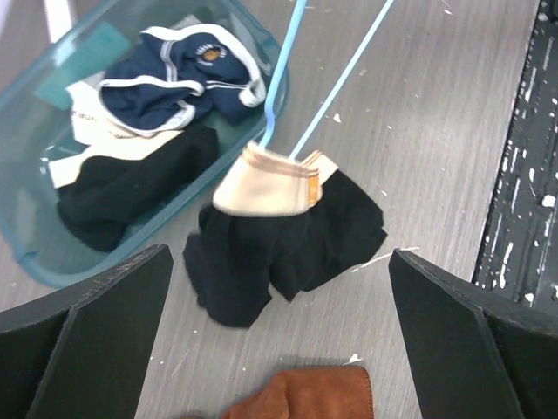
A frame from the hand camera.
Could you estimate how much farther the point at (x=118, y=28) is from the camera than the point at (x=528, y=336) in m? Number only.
0.391

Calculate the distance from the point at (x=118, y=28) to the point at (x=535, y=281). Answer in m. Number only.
0.559

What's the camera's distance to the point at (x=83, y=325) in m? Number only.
0.085

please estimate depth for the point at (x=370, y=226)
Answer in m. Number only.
0.422

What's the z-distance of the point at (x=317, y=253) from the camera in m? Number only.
0.406

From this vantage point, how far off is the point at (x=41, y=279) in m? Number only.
0.401

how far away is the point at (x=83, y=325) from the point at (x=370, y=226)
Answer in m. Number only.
0.367

